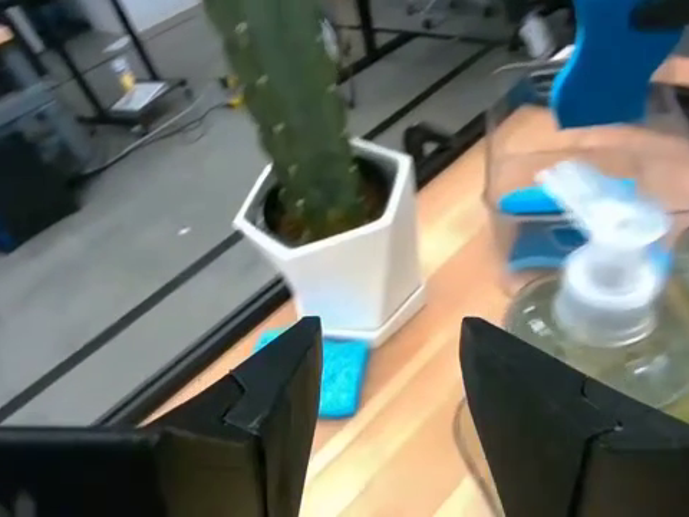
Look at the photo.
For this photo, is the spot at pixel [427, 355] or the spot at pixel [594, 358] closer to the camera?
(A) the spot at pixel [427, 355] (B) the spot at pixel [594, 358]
B
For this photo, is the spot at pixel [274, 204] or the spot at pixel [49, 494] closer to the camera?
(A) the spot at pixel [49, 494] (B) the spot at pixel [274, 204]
A
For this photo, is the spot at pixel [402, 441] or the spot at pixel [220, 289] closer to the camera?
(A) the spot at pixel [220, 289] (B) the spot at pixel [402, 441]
B
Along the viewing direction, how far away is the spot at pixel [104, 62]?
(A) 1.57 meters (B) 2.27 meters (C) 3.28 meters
C
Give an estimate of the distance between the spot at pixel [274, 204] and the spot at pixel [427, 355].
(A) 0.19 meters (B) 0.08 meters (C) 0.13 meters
A
